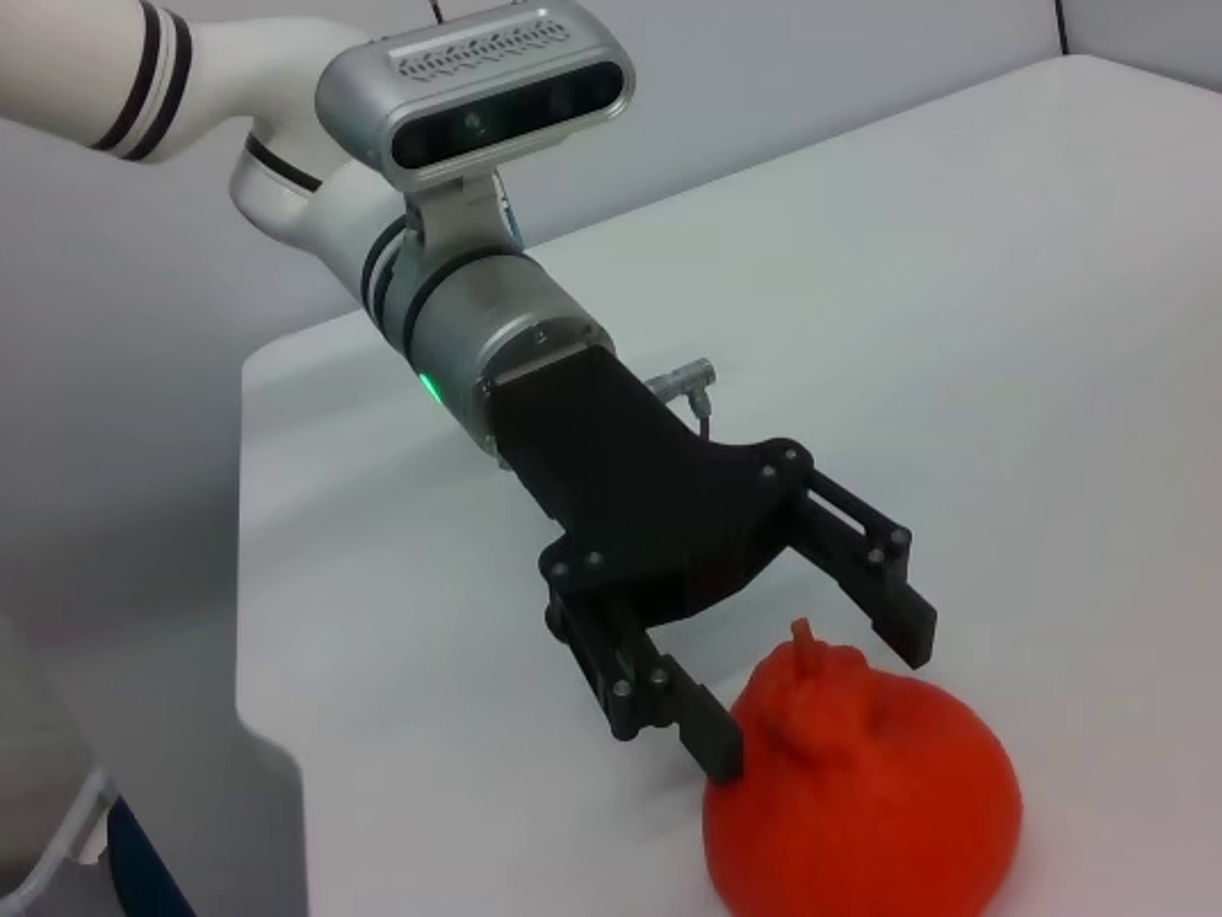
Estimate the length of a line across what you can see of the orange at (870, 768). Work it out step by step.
Real span: about 7.2 cm
Edge pixels: (744, 768), (1013, 768)
Apparent span = 1013 - 744 = 269 px
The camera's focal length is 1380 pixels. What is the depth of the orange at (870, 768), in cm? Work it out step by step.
Depth = focal length * real span / apparent span = 1380 * 7.2 / 269 = 36.9 cm
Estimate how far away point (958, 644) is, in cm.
45.4
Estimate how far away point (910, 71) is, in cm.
93.1
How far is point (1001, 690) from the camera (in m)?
0.430
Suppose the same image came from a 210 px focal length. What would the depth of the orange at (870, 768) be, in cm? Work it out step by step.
Depth = focal length * real span / apparent span = 210 * 7.2 / 269 = 5.6 cm
